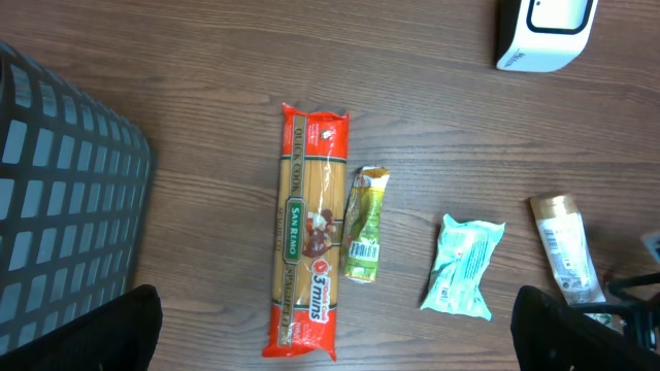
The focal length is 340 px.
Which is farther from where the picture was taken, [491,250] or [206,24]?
[206,24]

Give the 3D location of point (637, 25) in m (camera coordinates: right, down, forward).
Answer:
(0.425, -0.225, 0.462)

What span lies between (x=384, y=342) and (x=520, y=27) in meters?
0.42

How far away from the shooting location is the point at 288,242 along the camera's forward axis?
408 millimetres

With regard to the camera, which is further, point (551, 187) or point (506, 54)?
point (551, 187)

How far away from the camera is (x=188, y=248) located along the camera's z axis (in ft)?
1.43

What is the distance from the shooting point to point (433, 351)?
437 millimetres

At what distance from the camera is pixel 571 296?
40.8cm

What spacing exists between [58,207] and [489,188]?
0.47 m

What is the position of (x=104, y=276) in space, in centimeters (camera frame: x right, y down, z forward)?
(-24.8, 9.8, 36.1)

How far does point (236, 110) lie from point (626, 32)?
1.800 feet

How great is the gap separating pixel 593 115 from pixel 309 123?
1.278ft

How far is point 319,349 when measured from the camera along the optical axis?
432 millimetres

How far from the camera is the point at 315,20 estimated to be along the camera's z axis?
0.45 metres

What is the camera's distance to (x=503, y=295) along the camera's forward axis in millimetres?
442

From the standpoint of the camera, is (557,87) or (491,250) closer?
(491,250)

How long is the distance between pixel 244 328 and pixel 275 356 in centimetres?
5.8

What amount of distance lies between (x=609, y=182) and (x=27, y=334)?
2.154 feet

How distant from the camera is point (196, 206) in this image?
0.44 m

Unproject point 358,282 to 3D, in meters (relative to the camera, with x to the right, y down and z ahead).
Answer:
(0.034, 0.126, 0.439)

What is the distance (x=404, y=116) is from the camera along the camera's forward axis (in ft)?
1.48
